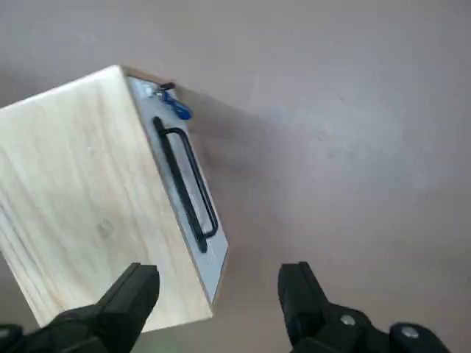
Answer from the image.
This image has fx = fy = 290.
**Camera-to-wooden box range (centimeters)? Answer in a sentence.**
The range from the camera to the wooden box is 35.8 cm.

